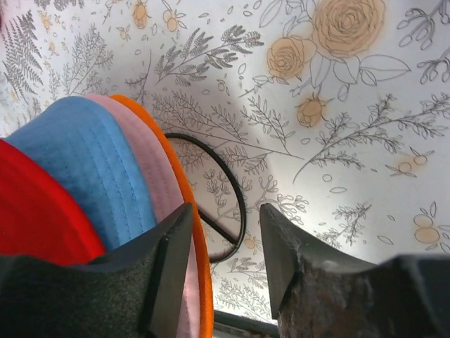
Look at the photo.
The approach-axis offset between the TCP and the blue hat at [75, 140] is 1.5 cm.
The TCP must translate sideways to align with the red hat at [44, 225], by 7.7 cm to the left.
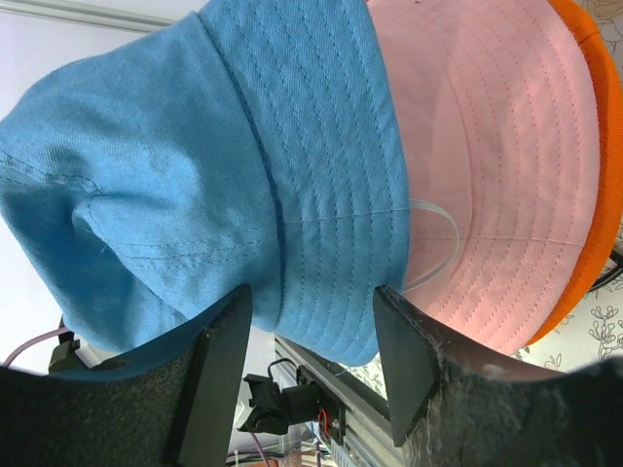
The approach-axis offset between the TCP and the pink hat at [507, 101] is 5.8 cm.
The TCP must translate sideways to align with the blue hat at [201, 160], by 3.3 cm to the left.
